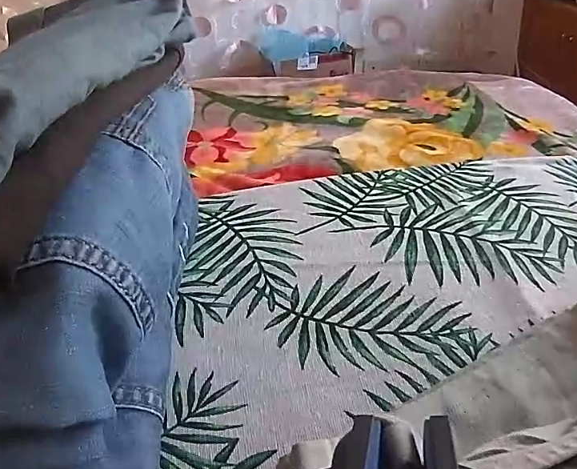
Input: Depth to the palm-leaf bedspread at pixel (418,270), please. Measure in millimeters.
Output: Estimated at 282 mm.
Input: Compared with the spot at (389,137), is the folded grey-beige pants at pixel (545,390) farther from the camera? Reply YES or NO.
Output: NO
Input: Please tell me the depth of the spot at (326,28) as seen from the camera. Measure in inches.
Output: That's 78.5 in.
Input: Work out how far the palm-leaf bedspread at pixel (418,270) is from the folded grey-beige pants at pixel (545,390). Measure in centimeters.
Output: Approximately 10.7 cm.
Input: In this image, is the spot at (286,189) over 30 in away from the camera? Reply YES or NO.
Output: NO
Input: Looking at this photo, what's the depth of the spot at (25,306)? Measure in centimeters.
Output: Close to 14.8 cm.
